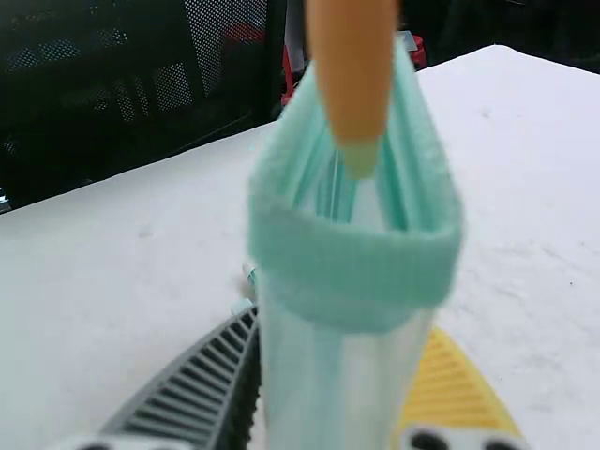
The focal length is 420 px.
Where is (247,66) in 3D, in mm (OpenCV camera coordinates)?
(-86, -254, 674)

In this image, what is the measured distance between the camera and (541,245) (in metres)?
0.355

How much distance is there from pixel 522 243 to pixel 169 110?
0.513 meters

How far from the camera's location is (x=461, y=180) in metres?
0.430

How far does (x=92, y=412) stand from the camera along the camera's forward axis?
0.267 meters

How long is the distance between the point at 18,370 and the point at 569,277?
40.9 centimetres

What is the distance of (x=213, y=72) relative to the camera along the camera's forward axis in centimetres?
64.5

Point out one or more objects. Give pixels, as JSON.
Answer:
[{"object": "pouch", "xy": [352, 273]}]

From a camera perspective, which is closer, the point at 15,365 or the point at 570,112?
the point at 15,365

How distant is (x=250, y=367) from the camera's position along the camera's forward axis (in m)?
0.106

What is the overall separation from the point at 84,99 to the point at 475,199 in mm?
495

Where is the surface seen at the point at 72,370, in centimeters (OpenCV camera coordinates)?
(-15.7, 9.9, 29.1)

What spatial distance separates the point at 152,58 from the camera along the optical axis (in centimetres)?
57.8

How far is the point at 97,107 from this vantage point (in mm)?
573

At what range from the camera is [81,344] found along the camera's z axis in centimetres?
30.7

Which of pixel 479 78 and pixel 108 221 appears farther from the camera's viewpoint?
pixel 479 78

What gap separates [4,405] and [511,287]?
0.364 meters

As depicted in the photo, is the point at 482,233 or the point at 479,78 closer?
the point at 482,233
